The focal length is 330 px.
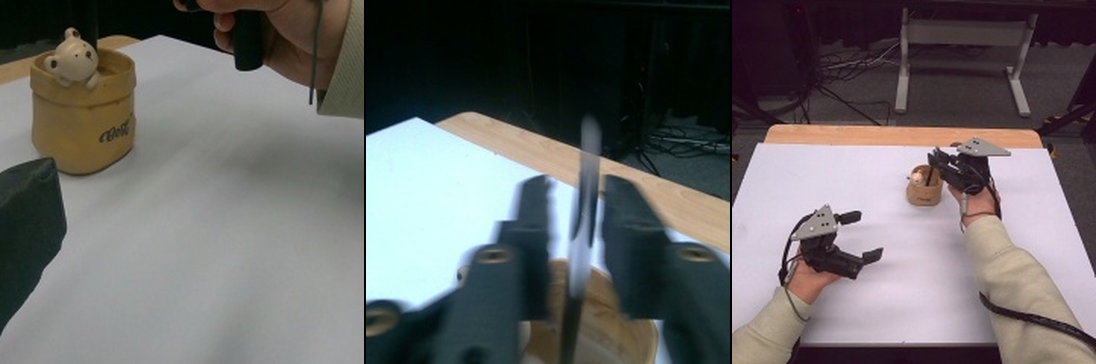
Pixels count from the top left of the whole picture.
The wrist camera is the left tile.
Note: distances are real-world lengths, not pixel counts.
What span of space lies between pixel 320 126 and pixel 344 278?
0.726ft

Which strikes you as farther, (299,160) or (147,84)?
(147,84)

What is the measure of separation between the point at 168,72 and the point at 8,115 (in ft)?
0.738

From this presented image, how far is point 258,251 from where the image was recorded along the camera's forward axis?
22.3 cm

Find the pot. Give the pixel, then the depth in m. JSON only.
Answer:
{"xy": [80, 120], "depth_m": 0.242}

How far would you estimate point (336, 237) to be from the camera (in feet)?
0.783

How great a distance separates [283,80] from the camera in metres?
0.484

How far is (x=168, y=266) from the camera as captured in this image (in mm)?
208

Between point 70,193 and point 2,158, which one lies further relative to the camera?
point 2,158

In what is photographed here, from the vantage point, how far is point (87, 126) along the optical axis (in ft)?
0.803

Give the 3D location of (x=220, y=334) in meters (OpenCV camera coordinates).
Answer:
(0.021, 0.082, 0.175)

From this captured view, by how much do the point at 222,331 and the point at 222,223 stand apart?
3.25 inches

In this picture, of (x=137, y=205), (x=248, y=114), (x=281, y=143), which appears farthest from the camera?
(x=248, y=114)

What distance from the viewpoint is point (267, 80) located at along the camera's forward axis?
1.570 feet

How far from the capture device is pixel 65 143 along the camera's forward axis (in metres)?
0.251

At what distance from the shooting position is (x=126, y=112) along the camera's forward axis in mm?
267

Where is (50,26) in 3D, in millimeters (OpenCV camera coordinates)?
(-794, -946, 2043)

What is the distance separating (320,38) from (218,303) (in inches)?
7.20
